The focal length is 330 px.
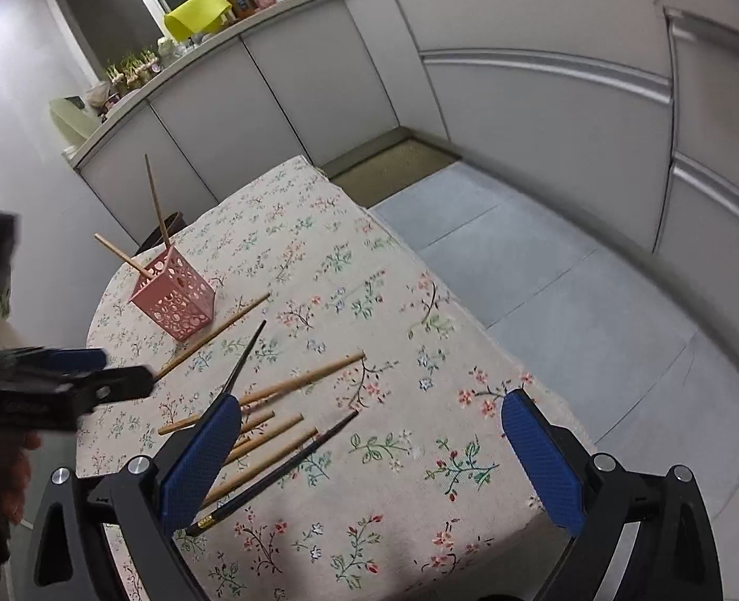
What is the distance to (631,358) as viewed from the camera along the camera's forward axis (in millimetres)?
410

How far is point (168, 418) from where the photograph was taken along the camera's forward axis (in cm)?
30.1

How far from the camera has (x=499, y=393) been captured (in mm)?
186

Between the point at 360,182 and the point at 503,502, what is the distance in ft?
3.76

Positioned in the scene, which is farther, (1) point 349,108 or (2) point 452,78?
(1) point 349,108

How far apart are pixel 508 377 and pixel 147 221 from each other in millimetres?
1336

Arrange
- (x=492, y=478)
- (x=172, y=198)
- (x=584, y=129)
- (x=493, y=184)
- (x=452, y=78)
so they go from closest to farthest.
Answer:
(x=492, y=478)
(x=584, y=129)
(x=452, y=78)
(x=493, y=184)
(x=172, y=198)

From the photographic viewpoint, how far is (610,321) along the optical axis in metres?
0.47

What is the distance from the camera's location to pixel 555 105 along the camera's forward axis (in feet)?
1.46

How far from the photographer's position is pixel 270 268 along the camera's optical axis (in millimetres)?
405

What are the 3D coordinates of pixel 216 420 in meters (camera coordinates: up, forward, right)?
(-0.037, 0.088, -0.048)

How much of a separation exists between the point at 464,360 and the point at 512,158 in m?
0.68

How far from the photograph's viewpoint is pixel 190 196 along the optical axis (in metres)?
1.06

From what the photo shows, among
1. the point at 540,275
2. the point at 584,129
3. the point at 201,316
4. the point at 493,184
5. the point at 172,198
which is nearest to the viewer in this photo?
the point at 201,316

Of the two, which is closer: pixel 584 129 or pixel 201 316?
pixel 201 316

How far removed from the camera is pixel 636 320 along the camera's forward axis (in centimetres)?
44.1

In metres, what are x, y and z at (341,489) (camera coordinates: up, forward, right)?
(-0.124, 0.186, -0.018)

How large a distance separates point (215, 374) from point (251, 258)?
19.1 cm

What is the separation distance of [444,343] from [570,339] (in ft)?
1.31

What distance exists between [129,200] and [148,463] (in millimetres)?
1319

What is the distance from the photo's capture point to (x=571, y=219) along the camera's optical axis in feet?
2.11

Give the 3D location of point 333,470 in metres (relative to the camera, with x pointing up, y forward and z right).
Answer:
(-0.115, 0.198, -0.024)

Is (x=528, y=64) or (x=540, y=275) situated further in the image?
(x=540, y=275)
